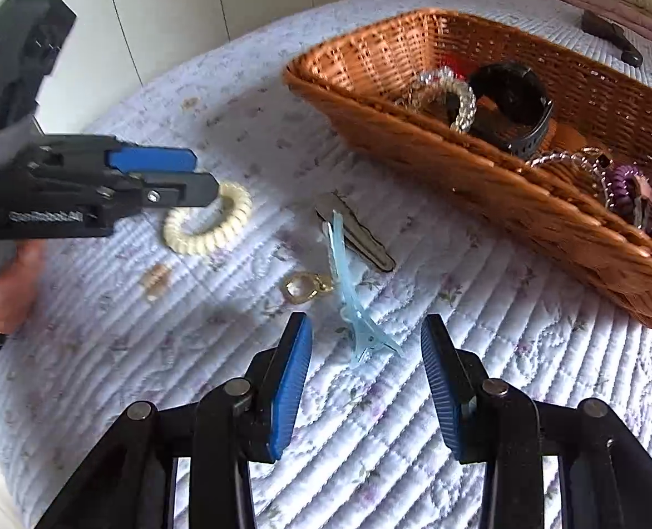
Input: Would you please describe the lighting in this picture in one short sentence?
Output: The scene is brightly lit, with the pale fabric looking especially bright near the bottom.
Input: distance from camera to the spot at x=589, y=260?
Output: 11.4 cm
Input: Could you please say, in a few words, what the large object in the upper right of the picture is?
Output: A brown wicker basket
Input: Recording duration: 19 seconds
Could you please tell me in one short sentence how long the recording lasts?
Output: The recording lasts 19 seconds.
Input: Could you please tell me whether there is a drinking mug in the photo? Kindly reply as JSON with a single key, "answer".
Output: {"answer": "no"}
